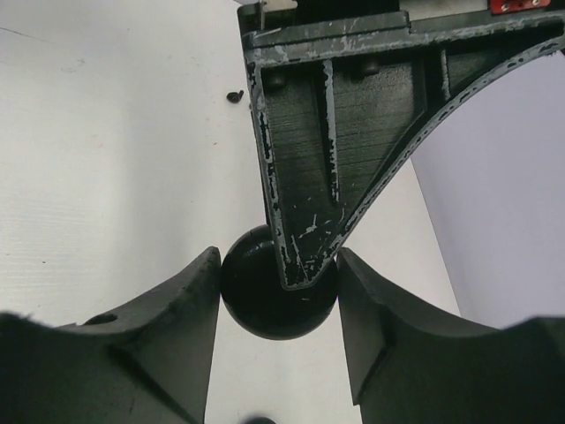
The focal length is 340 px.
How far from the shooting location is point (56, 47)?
354mm

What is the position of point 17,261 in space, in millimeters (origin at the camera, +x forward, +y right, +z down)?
(269, -211, 37)

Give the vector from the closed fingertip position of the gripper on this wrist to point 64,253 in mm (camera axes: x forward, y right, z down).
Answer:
(140, -185, 15)

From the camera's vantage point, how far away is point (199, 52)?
47.0 centimetres

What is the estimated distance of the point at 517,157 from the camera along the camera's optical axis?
21.98 inches

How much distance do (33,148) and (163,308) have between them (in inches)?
12.16

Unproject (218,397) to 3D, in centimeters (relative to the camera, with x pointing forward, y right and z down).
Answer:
(31.6, -6.0, 16.9)

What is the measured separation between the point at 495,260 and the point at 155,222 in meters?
0.541

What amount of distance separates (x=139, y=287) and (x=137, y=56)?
10.86 inches

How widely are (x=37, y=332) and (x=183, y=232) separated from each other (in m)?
0.325

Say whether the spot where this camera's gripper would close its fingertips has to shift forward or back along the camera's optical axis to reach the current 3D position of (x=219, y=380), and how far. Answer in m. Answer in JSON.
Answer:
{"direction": "forward", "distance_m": 0.172}

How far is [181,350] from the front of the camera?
8.8cm

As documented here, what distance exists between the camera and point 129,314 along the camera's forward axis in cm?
7.8

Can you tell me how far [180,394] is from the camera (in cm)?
8.8

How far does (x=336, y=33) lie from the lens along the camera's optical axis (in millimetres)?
98

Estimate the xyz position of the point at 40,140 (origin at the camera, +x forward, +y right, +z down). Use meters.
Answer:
(0.312, -0.224, -0.068)

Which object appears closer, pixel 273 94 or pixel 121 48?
pixel 273 94

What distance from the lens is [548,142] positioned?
524 millimetres

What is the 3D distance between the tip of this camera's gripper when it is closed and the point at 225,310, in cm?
22.5

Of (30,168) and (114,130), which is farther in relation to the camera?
(114,130)

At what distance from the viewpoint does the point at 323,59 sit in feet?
0.327

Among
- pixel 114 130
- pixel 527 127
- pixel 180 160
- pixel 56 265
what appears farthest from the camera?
pixel 527 127

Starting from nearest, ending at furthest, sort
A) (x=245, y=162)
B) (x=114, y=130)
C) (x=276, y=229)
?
(x=276, y=229), (x=114, y=130), (x=245, y=162)

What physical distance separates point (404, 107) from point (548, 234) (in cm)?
54.4

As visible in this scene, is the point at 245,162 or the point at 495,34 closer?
the point at 495,34

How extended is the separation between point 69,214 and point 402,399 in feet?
1.045

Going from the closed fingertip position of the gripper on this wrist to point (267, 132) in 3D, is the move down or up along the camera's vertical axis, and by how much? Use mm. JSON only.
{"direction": "up", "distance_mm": 43}
